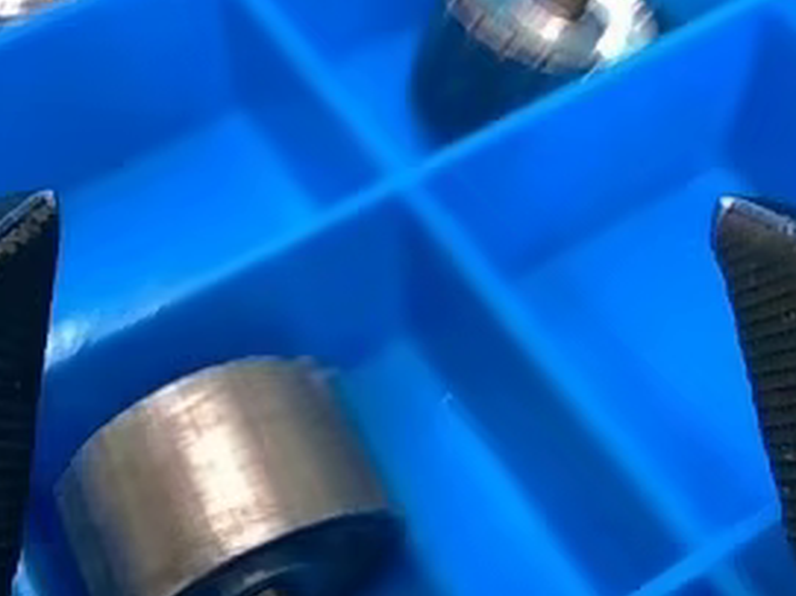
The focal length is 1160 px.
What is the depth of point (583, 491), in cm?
12.2
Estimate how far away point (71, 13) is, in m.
0.15
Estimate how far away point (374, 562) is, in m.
0.13
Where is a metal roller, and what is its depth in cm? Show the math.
Pixel: (227, 509)
Opposite edges: (89, 583), (356, 441)
Size in the image = sqrt((356 - 89)^2 + (583 - 441)^2) = 302 px
Physical size: about 3.2 cm
Depth = focal length * physical size / size in the image = 1160 * 3.2 / 302 = 12.3 cm
